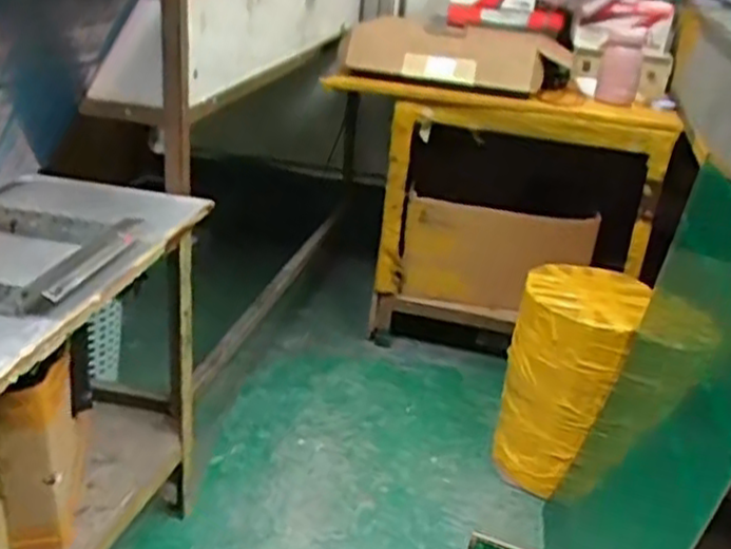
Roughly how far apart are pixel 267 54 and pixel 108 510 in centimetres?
68.1

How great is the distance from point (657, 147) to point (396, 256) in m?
0.667

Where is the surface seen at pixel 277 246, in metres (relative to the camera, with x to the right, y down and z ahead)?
(-0.227, -0.072, 2.006)

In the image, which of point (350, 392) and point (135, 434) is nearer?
point (135, 434)

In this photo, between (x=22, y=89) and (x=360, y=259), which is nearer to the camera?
(x=22, y=89)

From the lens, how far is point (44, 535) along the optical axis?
2.851 feet

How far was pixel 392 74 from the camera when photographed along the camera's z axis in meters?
1.351

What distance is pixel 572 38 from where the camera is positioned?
5.209 feet

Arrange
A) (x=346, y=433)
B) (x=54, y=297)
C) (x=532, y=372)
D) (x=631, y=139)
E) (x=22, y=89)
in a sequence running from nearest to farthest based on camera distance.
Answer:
(x=54, y=297)
(x=22, y=89)
(x=532, y=372)
(x=346, y=433)
(x=631, y=139)

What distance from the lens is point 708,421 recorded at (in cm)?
122.0

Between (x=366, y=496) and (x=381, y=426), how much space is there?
216 millimetres

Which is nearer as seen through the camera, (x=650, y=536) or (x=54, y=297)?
(x=54, y=297)

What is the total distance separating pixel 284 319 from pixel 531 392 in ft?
2.475

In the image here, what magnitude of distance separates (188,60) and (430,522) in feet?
2.579

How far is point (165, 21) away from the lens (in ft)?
2.941

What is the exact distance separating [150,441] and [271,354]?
23.49 inches

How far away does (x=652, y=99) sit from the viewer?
1.822 metres

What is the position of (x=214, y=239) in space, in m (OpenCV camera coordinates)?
(-0.401, -0.094, 2.058)

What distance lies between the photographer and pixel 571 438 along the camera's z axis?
1280 mm

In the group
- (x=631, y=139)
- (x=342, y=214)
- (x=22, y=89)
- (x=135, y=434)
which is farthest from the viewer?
(x=342, y=214)

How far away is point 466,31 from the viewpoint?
4.729 ft

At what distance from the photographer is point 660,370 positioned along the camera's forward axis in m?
1.214

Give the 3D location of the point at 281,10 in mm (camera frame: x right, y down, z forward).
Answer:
(-126, -395, 1156)
